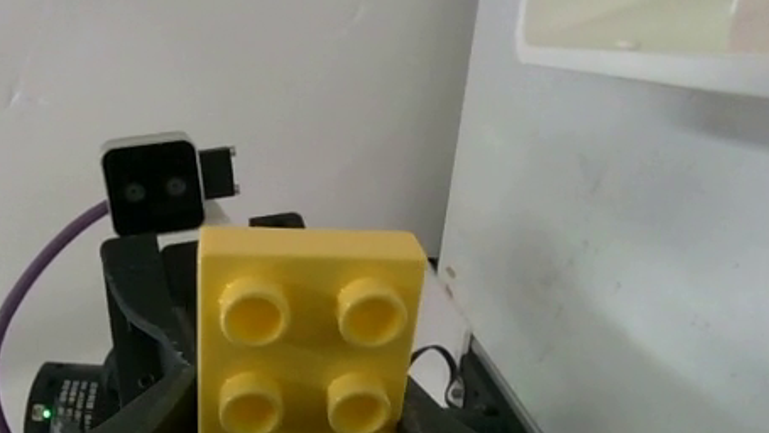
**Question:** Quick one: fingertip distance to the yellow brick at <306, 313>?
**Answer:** roughly 2.0 in

